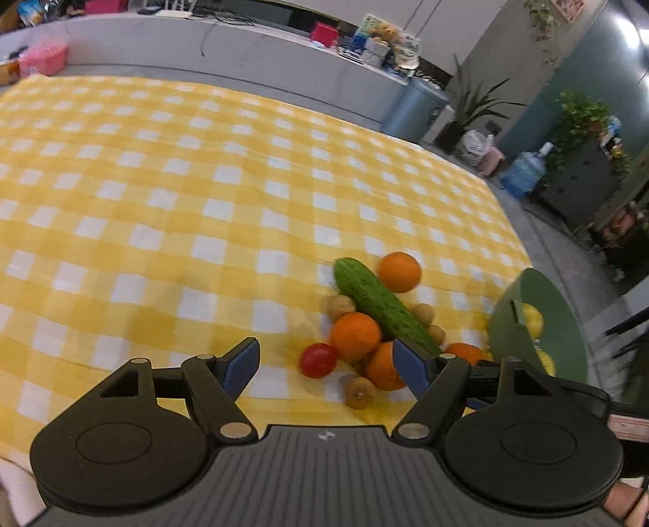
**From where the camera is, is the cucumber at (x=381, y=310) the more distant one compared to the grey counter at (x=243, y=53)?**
nope

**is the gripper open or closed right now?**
it's open

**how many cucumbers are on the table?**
there's one cucumber.

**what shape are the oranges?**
they're round, like balls.

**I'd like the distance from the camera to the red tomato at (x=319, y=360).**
22.4 centimetres

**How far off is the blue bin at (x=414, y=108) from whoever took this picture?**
139.7 centimetres

